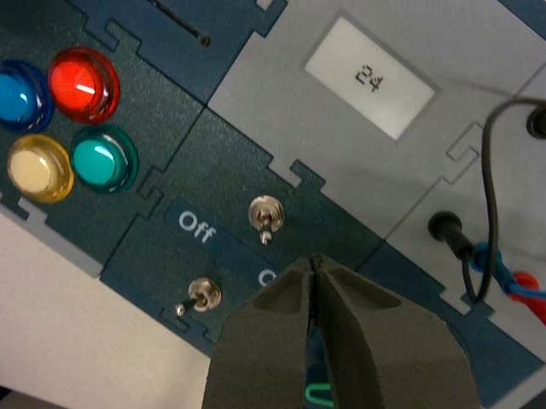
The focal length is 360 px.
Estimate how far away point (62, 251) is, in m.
0.188
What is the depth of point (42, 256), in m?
0.293
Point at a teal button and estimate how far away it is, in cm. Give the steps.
Position in the image: (102, 148)
Opposite edges: (72, 158), (136, 158)
Apparent span = 136 − 72 = 64 px
Physical span ≈ 2.8 cm
Distance from the camera = focal length × physical span ÷ apparent span = 360 × 2.8 ÷ 64 = 15.7 cm
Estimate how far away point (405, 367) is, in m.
0.070
